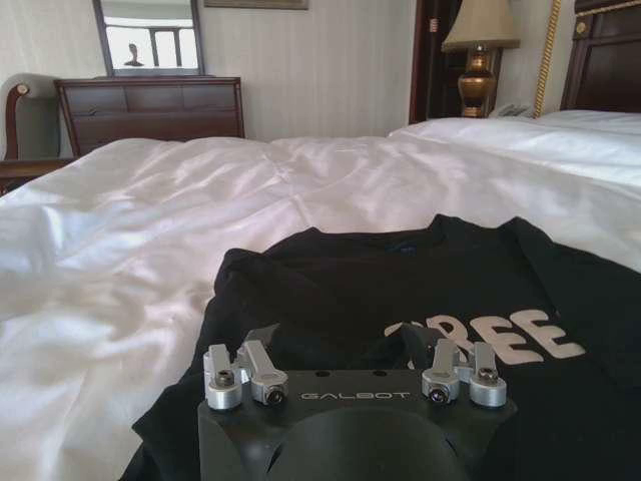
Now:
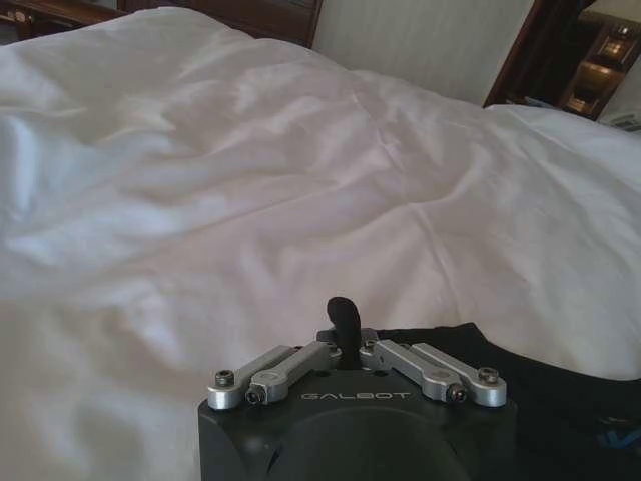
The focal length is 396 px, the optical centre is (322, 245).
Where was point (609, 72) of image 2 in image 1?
[482, 80]
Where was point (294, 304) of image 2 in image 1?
[216, 249]
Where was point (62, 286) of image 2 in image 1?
[90, 272]
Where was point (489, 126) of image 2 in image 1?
[377, 145]
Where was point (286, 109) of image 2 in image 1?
[210, 174]
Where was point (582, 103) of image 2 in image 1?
[474, 109]
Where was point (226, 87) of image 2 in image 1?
[167, 174]
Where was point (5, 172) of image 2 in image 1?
[47, 232]
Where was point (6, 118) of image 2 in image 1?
[41, 207]
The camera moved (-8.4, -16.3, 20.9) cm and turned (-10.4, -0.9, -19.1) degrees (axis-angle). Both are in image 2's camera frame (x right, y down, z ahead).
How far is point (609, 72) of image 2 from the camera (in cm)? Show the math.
In image 1: (482, 80)
Lens distortion: small
Without the rotation = (482, 80) rotated by (10.4, 0.9, 19.1) degrees = (565, 59)
Disparity in x = 565 - 609 = -44 px
Pixels from centre = 565 - 322 = 243 px
Depth = (focal length × move right - pixels from centre × move ahead) / disparity = (396 × (-8.4) - 243 × 20.9) / (-44) = (-3326.4 - 5078.7) / (-44) = -8405.1 / (-44) = 191.0 cm
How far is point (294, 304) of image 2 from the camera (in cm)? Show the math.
In image 1: (216, 249)
Lens distortion: small
Without the rotation = (216, 249) rotated by (10.4, 0.9, 19.1) degrees = (237, 143)
Disparity in y = 143 - 304 = -161 px
Pixels from centre = 143 - 245 = -102 px
Depth = (focal length × move down - pixels from centre × move ahead) / disparity = (396 × (-16.3) - (-102) × 20.9) / (-161) = (-6454.8 - (-2131.8)) / (-161) = -4323 / (-161) = 26.9 cm
